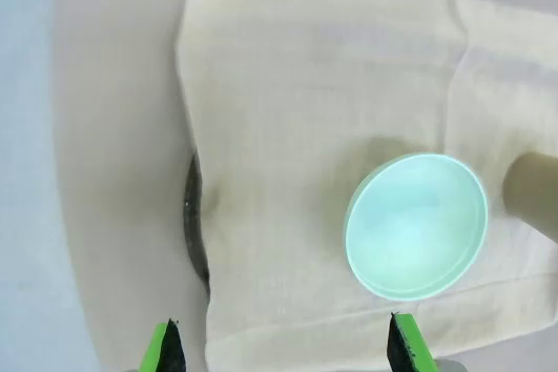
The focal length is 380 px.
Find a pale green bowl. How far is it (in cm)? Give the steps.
Location: (416, 225)
Endpoints: (416, 153), (416, 300)
Apparent span = 300 − 153 = 147 px
Physical span ≈ 11.3 cm
Depth = focal length × physical span / apparent span = 380 × 11.3 / 147 = 29.2 cm
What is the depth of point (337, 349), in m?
0.342
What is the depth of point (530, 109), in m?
0.315
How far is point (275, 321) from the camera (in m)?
0.329
